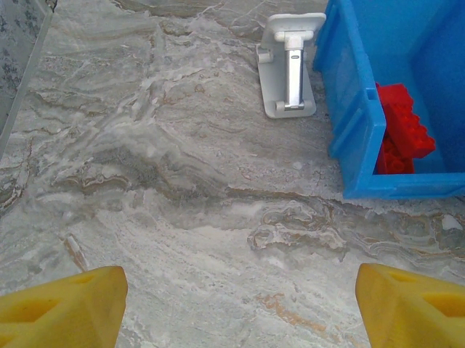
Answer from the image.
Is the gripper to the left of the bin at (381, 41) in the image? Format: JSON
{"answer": true}
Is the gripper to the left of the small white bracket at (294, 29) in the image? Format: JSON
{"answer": true}
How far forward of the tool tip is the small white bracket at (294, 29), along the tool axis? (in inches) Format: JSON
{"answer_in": 11.3}
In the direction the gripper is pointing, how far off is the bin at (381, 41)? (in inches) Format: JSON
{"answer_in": 14.2}
